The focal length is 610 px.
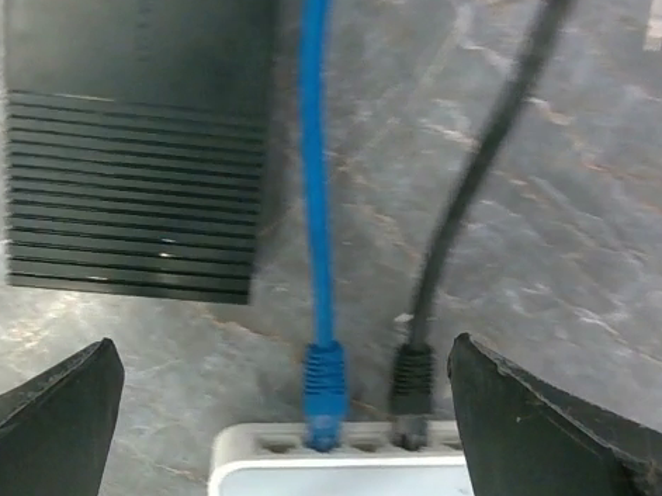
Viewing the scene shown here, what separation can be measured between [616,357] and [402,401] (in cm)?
8.0

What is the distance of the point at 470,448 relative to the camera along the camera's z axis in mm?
134

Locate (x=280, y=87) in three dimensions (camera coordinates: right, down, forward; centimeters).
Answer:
(-1.5, -4.6, 17.7)

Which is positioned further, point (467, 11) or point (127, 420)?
point (127, 420)

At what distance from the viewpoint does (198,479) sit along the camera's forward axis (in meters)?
0.208

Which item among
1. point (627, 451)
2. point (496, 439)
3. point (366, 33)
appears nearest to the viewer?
point (627, 451)

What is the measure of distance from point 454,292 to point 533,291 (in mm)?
27

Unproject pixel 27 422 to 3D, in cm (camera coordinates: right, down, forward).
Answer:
(-4.8, 2.7, 9.1)

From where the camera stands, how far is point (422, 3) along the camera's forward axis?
0.177m

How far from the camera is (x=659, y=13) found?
18.6 centimetres

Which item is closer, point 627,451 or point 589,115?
point 627,451

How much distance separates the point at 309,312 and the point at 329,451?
1.77 inches

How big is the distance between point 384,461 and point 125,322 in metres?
0.094

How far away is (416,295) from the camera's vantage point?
0.615 feet

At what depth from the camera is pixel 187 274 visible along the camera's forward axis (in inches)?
6.33

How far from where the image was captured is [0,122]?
170 millimetres

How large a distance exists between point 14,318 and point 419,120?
0.140 meters

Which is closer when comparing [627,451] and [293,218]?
[627,451]

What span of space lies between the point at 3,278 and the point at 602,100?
191 mm

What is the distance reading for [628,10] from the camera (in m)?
0.184

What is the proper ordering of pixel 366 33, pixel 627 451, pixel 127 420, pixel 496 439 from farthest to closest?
pixel 127 420, pixel 366 33, pixel 496 439, pixel 627 451

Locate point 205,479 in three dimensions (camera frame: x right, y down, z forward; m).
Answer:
(-0.044, 0.082, 0.208)

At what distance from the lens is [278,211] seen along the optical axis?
0.613 ft
